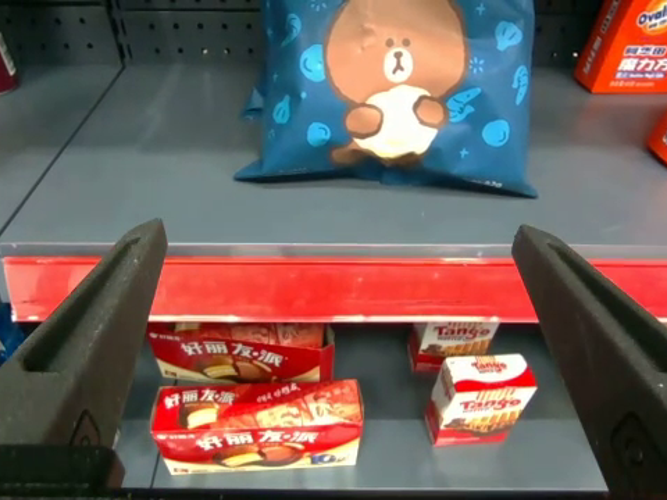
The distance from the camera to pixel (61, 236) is 0.280 m.
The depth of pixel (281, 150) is 0.300 m.
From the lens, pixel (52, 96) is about 0.417 m away.
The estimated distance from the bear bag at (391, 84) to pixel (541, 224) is 0.130 m.
